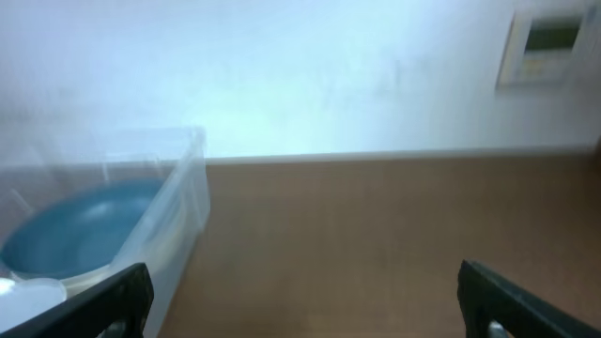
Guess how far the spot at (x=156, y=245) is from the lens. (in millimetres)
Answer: 337
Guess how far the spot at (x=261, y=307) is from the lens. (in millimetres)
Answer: 346
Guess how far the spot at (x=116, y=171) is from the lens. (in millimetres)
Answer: 516
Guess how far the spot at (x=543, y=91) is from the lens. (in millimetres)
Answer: 557
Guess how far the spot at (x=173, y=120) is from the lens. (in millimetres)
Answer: 652
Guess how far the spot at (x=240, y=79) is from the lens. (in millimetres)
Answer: 593
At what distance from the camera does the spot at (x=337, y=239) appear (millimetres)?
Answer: 434
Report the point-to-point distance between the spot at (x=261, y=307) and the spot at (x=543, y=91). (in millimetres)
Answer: 616
